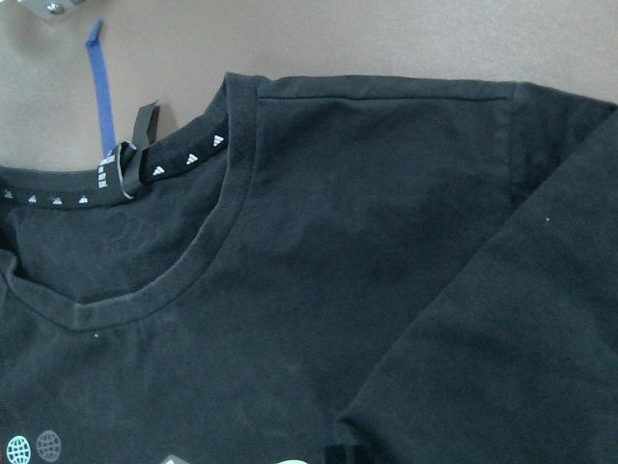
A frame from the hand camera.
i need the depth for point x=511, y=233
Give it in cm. 18.9 cm
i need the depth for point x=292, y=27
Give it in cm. 24.9 cm
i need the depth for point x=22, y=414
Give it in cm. 26.5 cm
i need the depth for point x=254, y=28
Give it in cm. 25.6 cm
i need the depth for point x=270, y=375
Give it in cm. 22.4 cm
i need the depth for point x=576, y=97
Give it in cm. 19.9 cm
